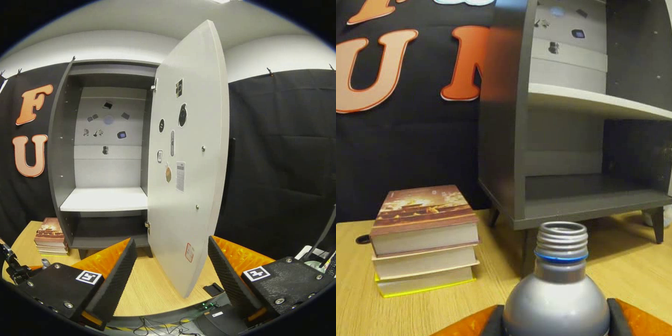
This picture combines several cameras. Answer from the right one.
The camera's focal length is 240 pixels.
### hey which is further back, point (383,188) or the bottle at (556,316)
point (383,188)

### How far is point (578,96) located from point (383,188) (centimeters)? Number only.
64.9

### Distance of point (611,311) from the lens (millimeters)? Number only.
104

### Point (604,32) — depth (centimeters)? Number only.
63.0

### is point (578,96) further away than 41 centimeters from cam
Nope

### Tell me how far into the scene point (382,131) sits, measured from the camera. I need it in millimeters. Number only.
674

